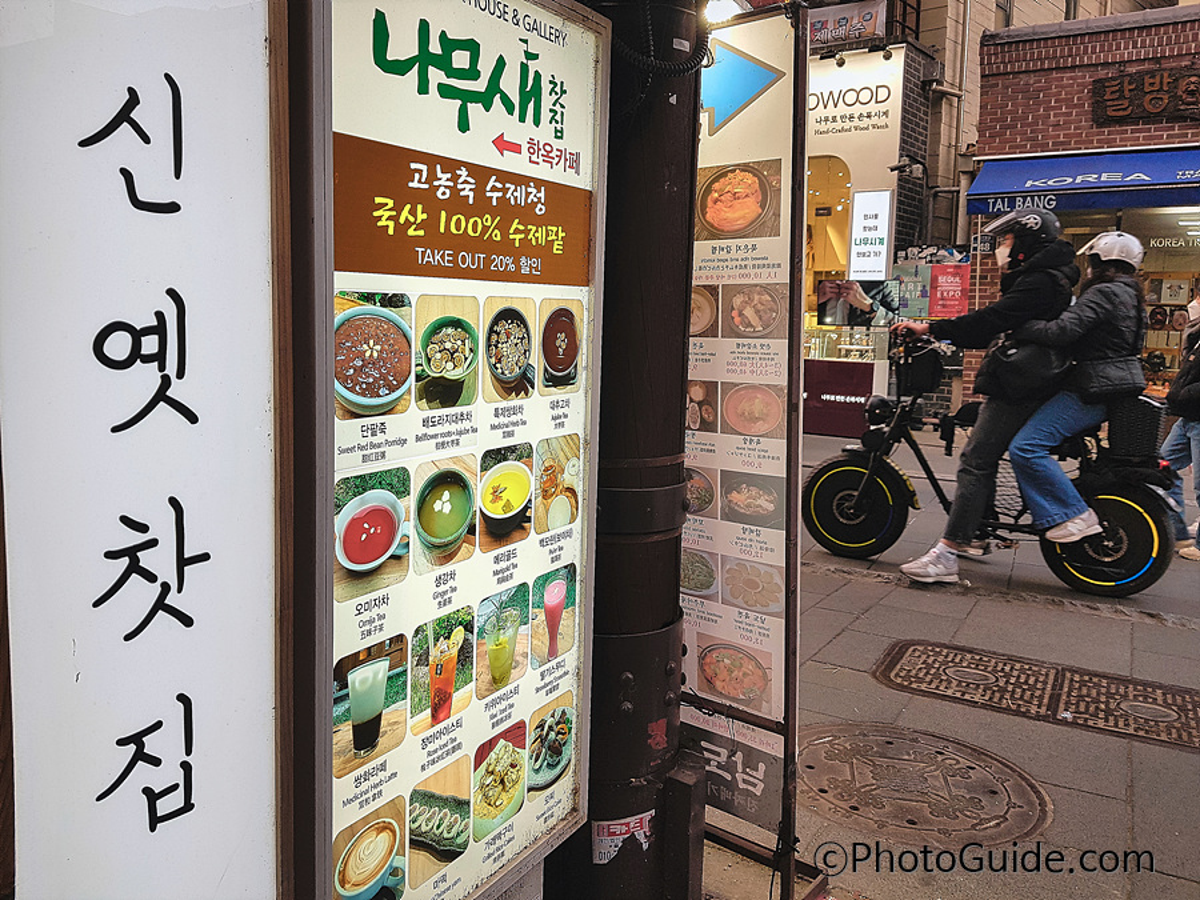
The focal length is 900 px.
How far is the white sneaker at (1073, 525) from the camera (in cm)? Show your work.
Edges: (1046, 538), (1096, 513)
Physical size across the view ~ 25.2 cm
Apparent size = sqrt((1096 - 1046)**2 + (538 - 513)**2) = 56 px
Depth = focal length * physical size / apparent size = 900 * 25.2 / 56 = 405.0 cm
